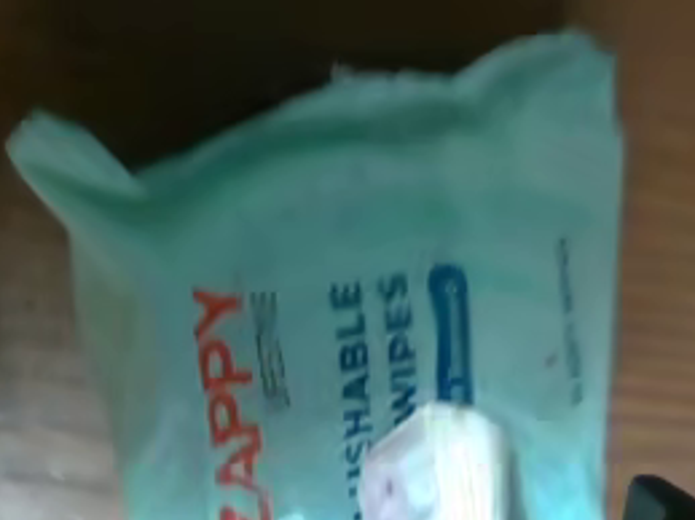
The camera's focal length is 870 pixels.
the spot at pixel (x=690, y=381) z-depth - 16cm
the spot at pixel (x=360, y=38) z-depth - 13cm
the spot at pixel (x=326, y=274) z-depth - 11cm
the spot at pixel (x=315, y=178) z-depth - 11cm
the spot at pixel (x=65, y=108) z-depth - 11cm
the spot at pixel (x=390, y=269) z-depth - 11cm
